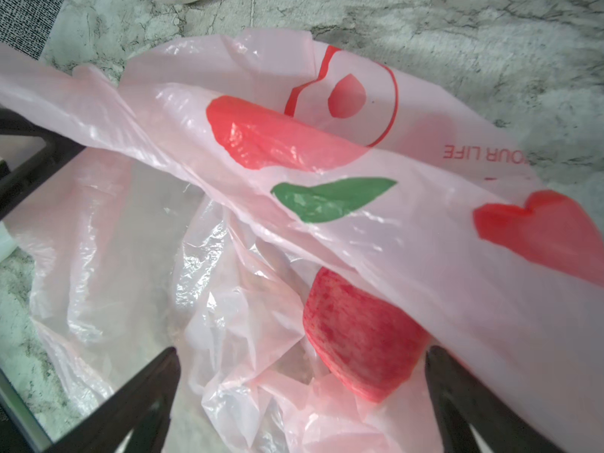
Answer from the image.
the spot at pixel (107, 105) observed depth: 4 inches
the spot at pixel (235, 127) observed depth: 4 inches
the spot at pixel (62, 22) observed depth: 17 inches
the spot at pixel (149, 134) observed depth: 4 inches
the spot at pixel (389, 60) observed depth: 9 inches
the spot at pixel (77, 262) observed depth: 6 inches
